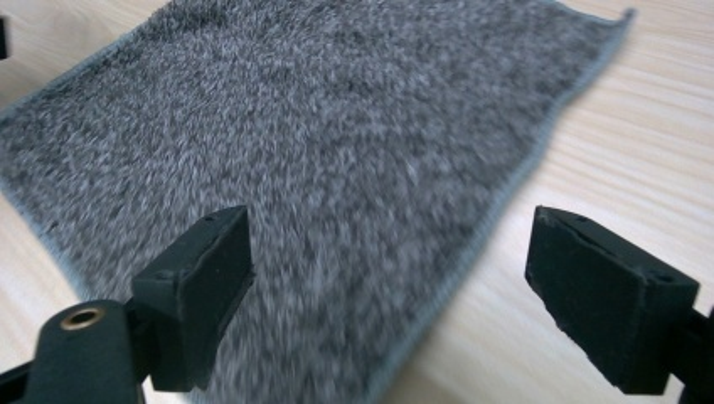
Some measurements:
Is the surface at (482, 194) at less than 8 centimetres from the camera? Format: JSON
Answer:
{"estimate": false}
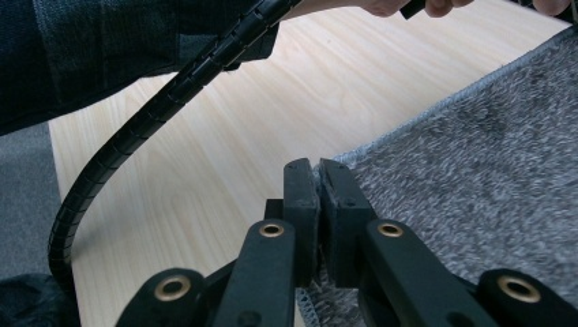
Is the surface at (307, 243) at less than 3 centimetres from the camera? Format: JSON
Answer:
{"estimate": false}
